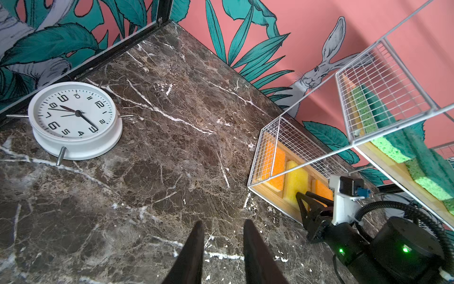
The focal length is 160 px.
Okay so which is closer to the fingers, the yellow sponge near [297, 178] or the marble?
the marble
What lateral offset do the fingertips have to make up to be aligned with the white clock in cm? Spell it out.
left twenty-two centimetres
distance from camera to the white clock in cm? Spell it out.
twenty-four centimetres
